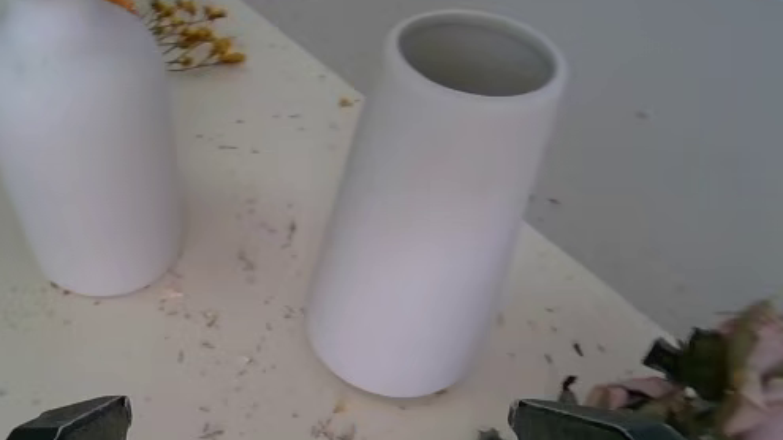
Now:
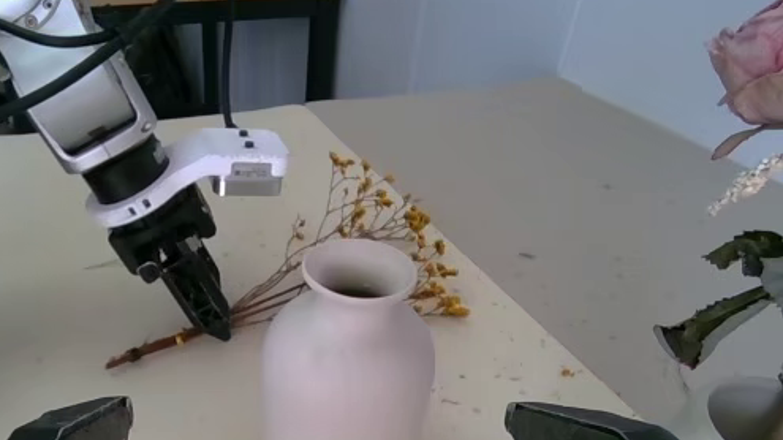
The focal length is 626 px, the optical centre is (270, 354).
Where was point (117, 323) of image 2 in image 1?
out of view
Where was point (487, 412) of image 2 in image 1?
[266, 152]
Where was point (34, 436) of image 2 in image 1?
on the gripper
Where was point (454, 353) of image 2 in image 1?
[231, 100]
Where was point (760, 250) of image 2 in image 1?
out of view
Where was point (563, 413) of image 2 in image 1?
on the gripper
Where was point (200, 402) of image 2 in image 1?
out of view
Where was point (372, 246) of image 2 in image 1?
out of view
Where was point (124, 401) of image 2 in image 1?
on the gripper
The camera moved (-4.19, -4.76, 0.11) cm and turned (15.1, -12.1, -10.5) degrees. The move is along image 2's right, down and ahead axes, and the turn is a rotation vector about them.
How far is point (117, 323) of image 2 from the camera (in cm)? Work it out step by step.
Match in image 1: out of view, so can't triangulate
Estimated depth ≈ 43.7 cm
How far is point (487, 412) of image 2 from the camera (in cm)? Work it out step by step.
Match in image 1: (266, 152)
Lens distortion: small
Without the rotation = (266, 152) rotated by (-15.1, 12.1, 10.5) degrees = (419, 335)
Shift in y = 335 - 412 = -77 px
Pixels from centre = 335 - 354 = -19 px
Depth = (focal length * move down - pixels from centre * move ahead) / shift = (626 * (-4.76) - (-19) * 0.11) / (-77) = (-2979.76 - (-2.09)) / (-77) = -2977.67 / (-77) = 38.7 cm
